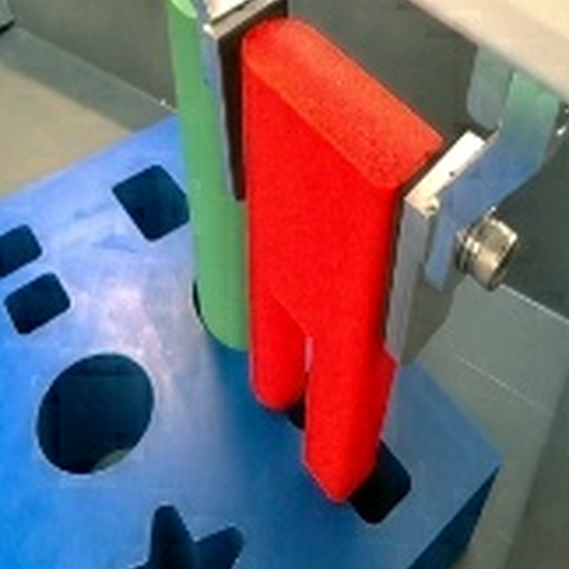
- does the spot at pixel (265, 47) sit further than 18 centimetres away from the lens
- No
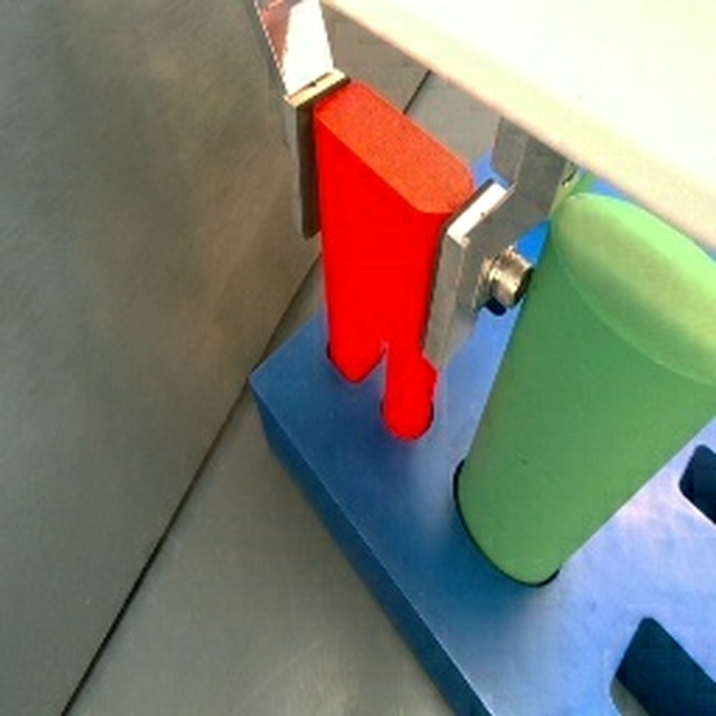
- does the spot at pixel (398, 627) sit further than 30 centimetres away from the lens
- No
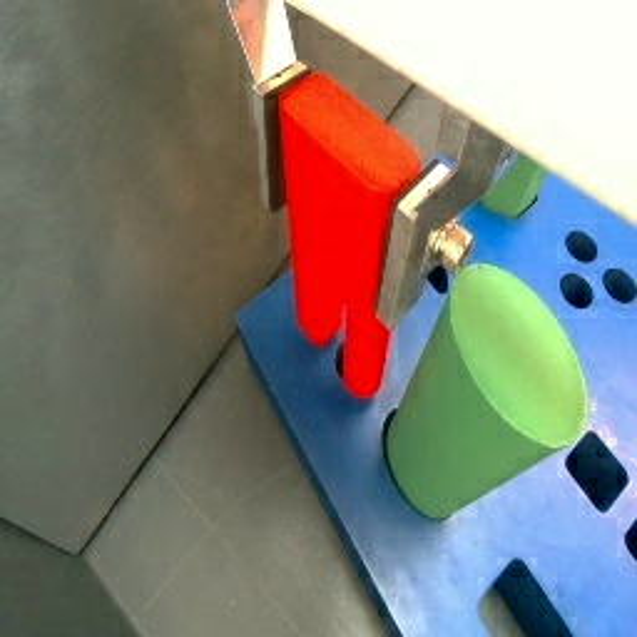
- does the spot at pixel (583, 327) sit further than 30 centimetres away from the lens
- No
